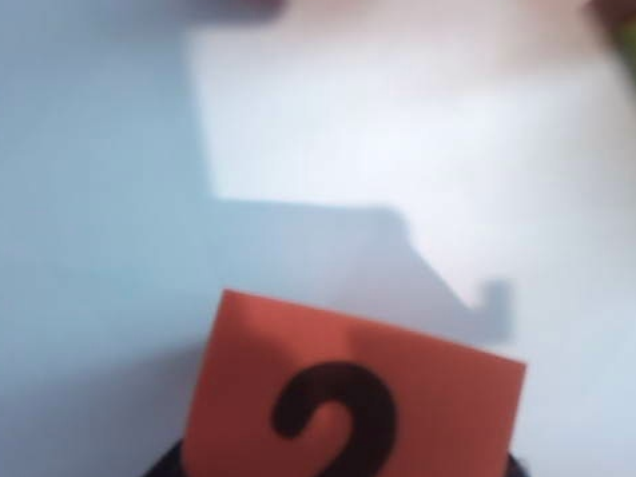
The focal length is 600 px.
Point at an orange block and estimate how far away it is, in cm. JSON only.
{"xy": [337, 424], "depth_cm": 9.0}
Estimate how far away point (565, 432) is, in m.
0.17
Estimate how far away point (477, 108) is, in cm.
15.0
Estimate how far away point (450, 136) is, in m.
0.15
